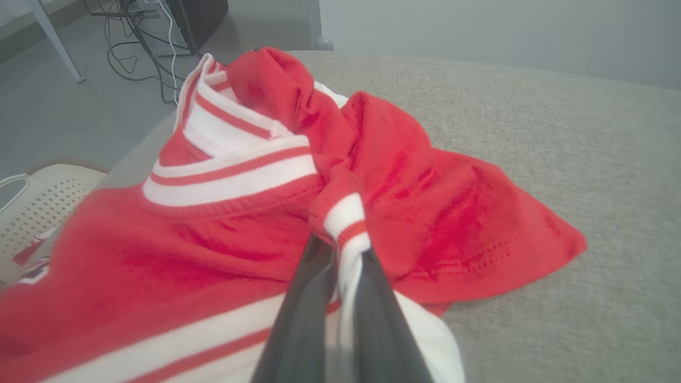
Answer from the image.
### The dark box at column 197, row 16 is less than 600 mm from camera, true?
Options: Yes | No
No

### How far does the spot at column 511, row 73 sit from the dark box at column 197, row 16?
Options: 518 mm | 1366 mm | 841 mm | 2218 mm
1366 mm

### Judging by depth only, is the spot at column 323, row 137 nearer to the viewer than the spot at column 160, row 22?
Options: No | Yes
Yes

